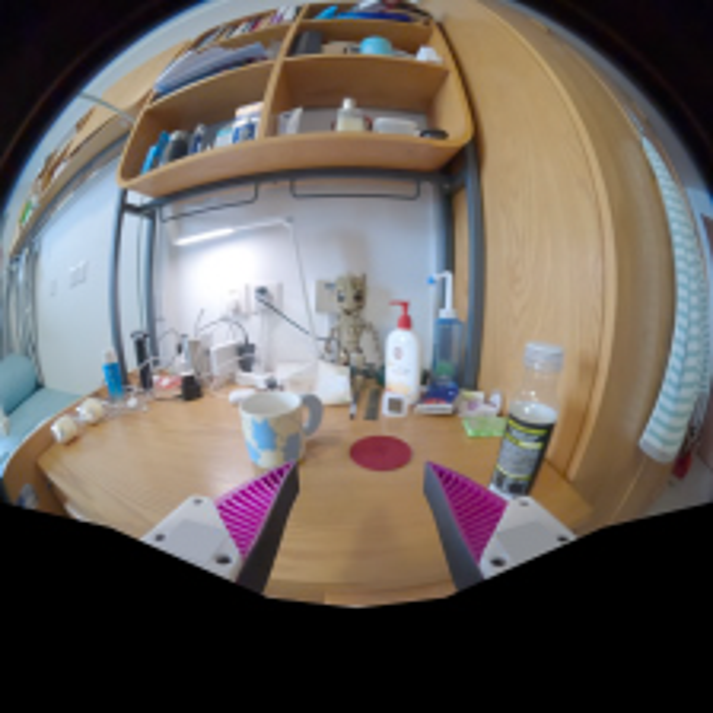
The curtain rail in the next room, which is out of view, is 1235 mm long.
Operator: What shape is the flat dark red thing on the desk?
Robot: Round, like a disc
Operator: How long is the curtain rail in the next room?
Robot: The curtain rail in the next room is 1235 mm long.
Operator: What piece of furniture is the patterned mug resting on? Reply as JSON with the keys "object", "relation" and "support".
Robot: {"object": "patterned mug", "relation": "on", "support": "wooden desk"}
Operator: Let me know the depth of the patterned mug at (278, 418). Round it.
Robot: 0.31 meters
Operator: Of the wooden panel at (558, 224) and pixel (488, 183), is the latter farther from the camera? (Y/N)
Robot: Y
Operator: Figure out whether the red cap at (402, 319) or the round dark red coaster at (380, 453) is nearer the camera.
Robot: the round dark red coaster
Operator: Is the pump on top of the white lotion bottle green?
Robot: No, the pump is red.
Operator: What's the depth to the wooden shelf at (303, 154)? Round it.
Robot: 0.46 meters
